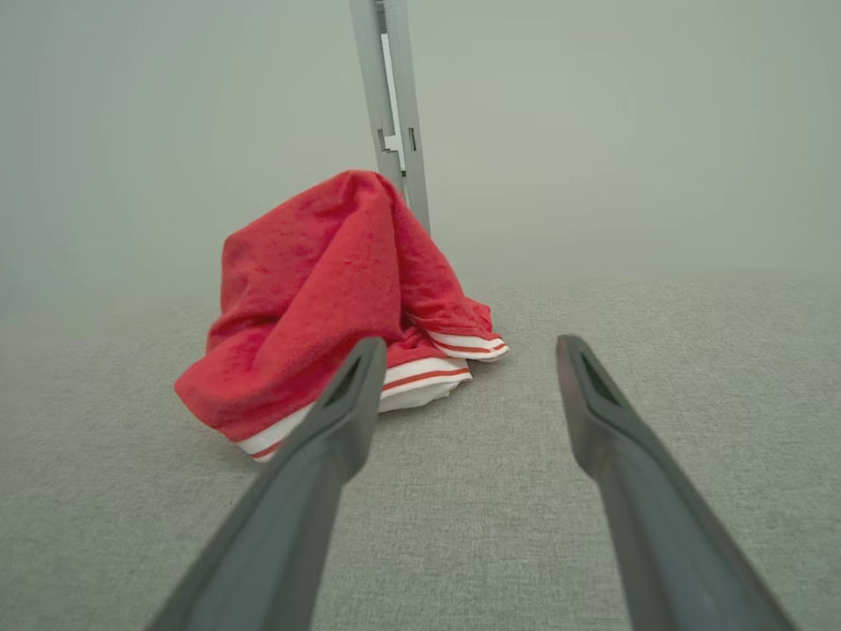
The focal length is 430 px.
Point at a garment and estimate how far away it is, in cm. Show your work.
Location: (337, 272)
Opposite edges: (188, 407), (439, 253)
Apparent span = sqrt((439 - 188)^2 + (407 - 253)^2) = 294 px
True span ≈ 17.3 cm
Depth = focal length * true span / apparent span = 430 * 17.3 / 294 = 25.3 cm
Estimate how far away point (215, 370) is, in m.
0.24
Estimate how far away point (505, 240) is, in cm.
77.3
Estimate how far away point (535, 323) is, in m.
0.38
